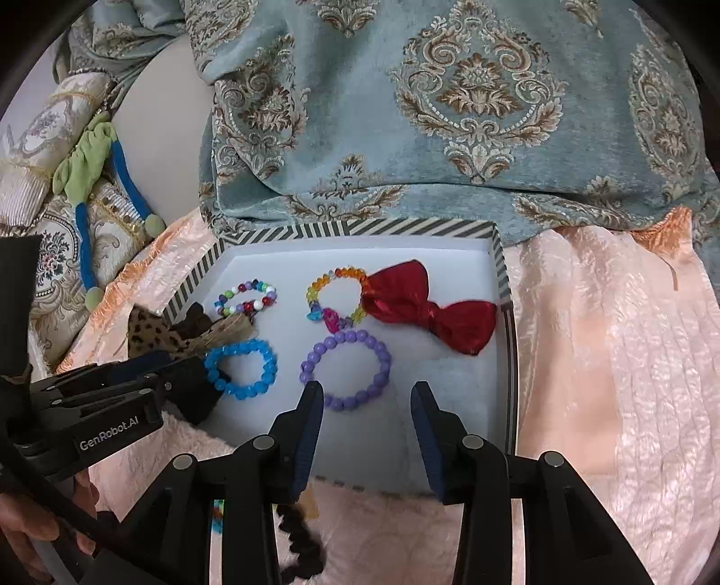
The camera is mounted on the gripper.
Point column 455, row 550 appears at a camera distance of 110 millimeters.
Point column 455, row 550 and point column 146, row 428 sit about 172 millimeters from each other.
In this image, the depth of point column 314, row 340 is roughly 227 millimeters.
